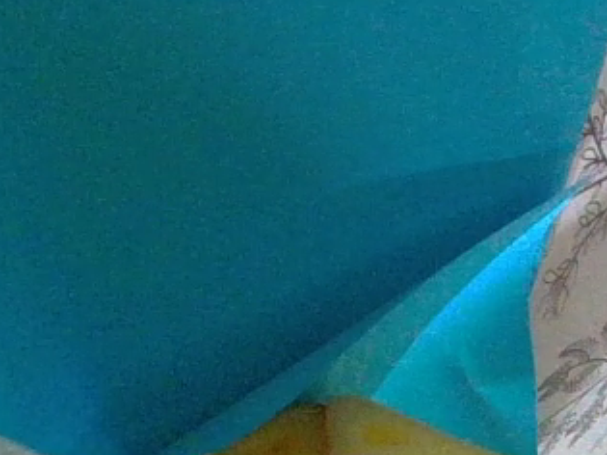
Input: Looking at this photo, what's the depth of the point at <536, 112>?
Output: 102 mm
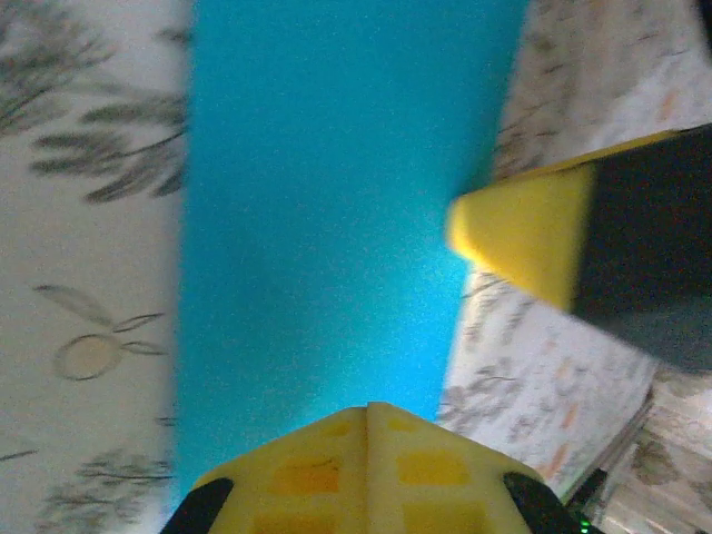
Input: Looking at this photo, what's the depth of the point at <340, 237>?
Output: 99 mm
